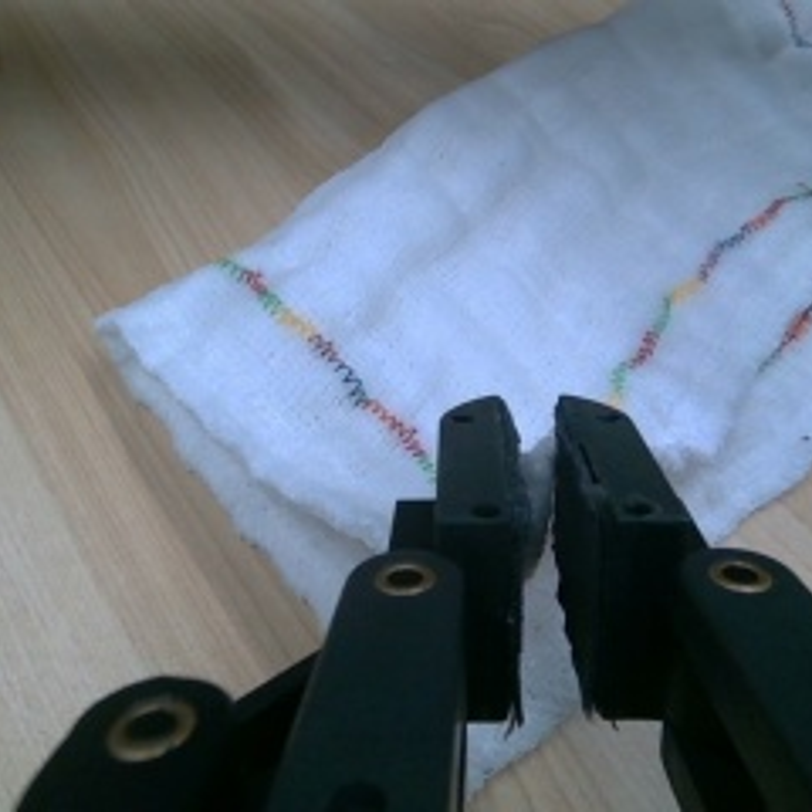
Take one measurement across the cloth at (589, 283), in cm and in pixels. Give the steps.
Real size: about 14.0 cm
Edge pixels: (463, 88), (741, 517)
Apparent size = sqrt((741 - 463)^2 + (517 - 88)^2) = 511 px
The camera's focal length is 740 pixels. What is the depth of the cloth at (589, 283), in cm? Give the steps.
Depth = focal length * real size / apparent size = 740 * 14.0 / 511 = 20.3 cm
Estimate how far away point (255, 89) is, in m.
0.231
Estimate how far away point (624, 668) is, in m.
0.077
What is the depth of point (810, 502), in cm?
17.7
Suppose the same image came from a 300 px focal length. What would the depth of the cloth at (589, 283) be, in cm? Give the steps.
Depth = focal length * real size / apparent size = 300 * 14.0 / 511 = 8.2 cm
